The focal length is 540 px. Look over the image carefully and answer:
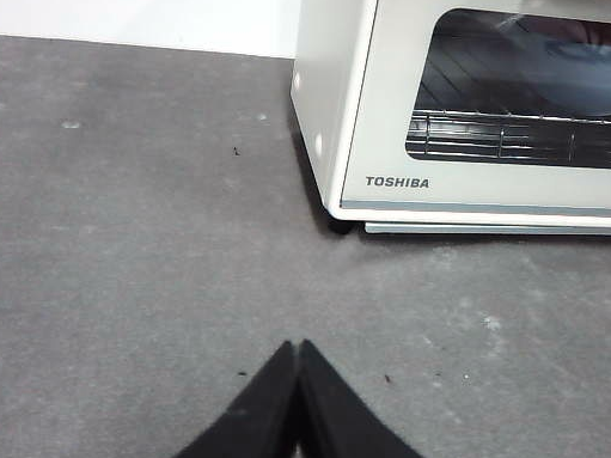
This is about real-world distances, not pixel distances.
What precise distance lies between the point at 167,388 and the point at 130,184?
7.67 inches

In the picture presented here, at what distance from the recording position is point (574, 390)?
290 mm

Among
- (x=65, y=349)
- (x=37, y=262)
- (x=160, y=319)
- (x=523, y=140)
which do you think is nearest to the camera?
(x=65, y=349)

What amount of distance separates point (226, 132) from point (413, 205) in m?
0.219

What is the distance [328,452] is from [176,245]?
28.6cm

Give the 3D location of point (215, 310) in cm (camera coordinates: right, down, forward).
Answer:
(-5.0, 4.5, 30.3)

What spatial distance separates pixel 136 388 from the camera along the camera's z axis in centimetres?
25.4

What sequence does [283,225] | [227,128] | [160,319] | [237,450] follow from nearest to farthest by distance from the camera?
[237,450] → [160,319] → [283,225] → [227,128]

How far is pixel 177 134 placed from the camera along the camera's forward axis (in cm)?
48.5

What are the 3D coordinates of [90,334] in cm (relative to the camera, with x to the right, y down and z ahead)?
(-11.0, 5.4, 27.8)

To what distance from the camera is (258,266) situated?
341 millimetres

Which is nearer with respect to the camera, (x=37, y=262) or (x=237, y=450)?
(x=237, y=450)

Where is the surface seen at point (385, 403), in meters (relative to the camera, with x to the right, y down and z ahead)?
(0.039, 0.085, 0.265)

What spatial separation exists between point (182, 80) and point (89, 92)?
0.102m

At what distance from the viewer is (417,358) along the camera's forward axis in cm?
29.3

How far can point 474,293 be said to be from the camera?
34.6 centimetres

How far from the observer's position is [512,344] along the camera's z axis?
31.2cm

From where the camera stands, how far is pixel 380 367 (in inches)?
11.17

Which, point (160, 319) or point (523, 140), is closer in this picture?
point (160, 319)

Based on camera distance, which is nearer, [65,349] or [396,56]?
[65,349]

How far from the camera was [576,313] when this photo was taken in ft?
1.124

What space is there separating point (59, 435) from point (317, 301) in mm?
150

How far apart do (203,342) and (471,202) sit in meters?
0.196
